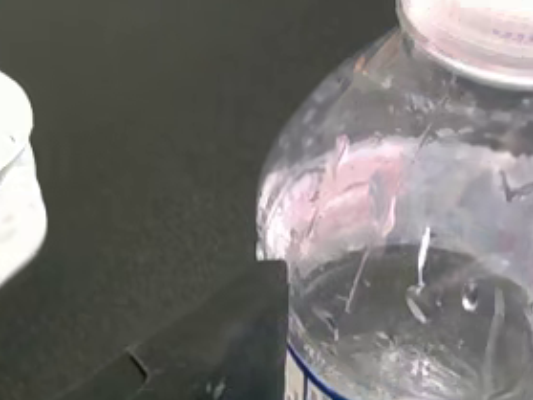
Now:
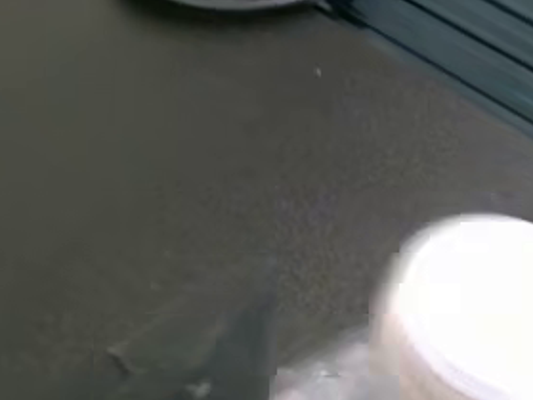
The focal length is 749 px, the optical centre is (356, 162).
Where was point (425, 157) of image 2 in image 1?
hidden
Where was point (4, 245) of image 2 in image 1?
[69, 110]
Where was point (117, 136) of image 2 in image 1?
[176, 19]
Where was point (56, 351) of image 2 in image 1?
[117, 203]
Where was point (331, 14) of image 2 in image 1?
out of view
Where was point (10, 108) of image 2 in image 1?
out of view
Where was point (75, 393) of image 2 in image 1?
on the gripper
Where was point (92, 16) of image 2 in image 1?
out of view
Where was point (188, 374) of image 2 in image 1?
on the gripper
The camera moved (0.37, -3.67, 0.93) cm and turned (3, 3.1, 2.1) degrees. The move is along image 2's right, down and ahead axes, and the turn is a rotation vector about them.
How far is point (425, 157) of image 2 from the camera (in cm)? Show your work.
Match in image 1: hidden, so can't triangulate
Estimated depth ~ 38.2 cm
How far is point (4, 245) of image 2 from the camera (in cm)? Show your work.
Match in image 1: (69, 110)
Lens distortion: small
With the camera's turn undone = (69, 110) rotated by (-3, -3.1, -2.1) degrees = (21, 160)
Disparity in y = 160 - 245 = -85 px
Pixels from centre = 160 - 162 = -2 px
Depth = (focal length * move down - pixels from centre * move ahead) / disparity = (749 * (-3.67) - (-2) * 0.93) / (-85) = (-2748.83 - (-1.86)) / (-85) = -2746.97 / (-85) = 32.3 cm
